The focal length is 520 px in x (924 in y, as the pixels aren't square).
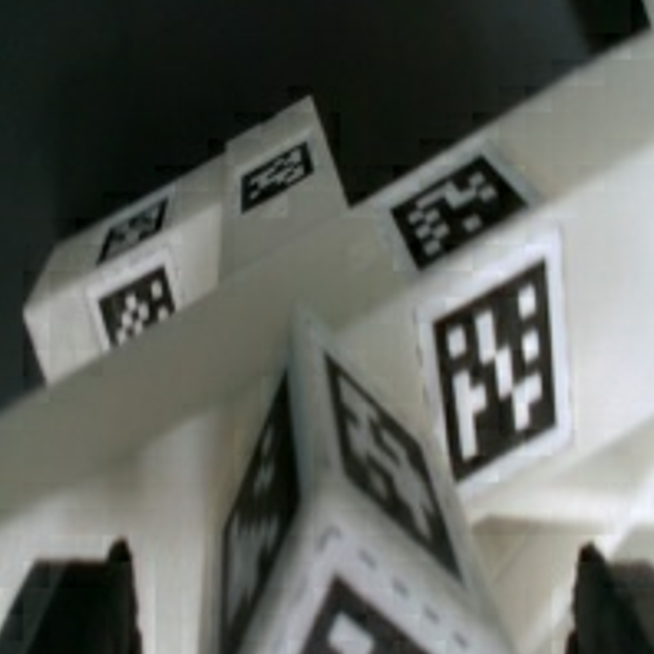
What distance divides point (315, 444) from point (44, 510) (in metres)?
0.051

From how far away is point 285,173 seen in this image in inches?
5.72

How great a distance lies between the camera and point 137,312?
0.156 metres

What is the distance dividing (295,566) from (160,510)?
3.9 cm

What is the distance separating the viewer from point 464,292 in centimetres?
9.1

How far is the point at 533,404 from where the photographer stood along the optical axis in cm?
9.9

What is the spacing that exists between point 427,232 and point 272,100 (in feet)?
0.299

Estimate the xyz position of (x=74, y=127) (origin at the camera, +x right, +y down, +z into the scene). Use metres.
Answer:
(-0.082, -0.037, 0.169)

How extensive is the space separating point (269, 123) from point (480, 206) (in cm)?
9.4

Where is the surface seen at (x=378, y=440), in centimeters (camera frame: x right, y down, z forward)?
(0.8, 1.0, 7.8)

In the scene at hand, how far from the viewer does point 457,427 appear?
0.098m

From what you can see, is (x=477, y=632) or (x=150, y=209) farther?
(x=150, y=209)

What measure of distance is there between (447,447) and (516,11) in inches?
4.67

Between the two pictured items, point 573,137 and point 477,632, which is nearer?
point 477,632

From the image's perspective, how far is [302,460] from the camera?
6.6 cm

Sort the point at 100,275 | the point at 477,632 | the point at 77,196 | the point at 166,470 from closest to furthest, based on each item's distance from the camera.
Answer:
1. the point at 477,632
2. the point at 166,470
3. the point at 100,275
4. the point at 77,196

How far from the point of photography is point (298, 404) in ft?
0.240

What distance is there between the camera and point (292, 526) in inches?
2.50

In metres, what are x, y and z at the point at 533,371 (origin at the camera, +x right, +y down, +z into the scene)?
(0.038, 0.005, 0.098)

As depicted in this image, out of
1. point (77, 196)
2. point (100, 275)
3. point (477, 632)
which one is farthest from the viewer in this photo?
point (77, 196)

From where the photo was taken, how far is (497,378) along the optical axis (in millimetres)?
97

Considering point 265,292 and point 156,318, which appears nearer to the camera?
point 265,292
